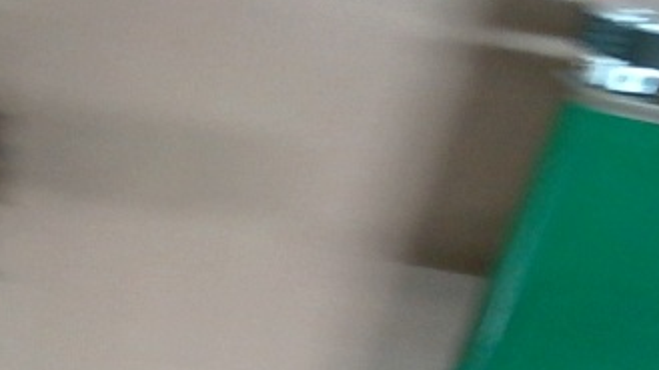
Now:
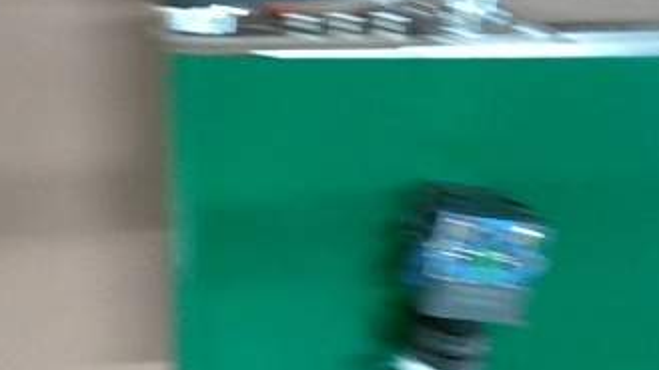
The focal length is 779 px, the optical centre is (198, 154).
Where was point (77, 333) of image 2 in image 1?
[294, 349]
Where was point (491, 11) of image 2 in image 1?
out of view
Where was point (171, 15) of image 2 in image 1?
[593, 65]
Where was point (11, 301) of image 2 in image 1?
[239, 302]
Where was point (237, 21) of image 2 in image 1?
out of view
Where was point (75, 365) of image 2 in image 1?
out of view
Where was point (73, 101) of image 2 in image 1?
[380, 113]
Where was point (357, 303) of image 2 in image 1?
out of view
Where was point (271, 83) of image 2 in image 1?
out of view
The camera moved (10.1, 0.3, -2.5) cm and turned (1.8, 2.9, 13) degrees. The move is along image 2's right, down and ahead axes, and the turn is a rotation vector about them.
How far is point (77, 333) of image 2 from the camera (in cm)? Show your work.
In image 1: (294, 349)
Lens distortion: small
With the camera's turn undone = (294, 349) rotated by (-1.8, -2.9, -13) degrees = (299, 351)
Parallax in x = 299 - 77 = 222 px
Pixels from centre = 299 - 198 = 101 px
Depth = (focal length * move right - pixels from centre * move ahead) / parallax = (779 * 10.1 - 101 * (-2.5)) / 222 = (7867.9 - (-252.5)) / 222 = 8120.4 / 222 = 36.6 cm
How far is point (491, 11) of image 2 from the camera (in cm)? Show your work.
In image 1: out of view, so can't triangulate
Estimated depth: about 28.2 cm
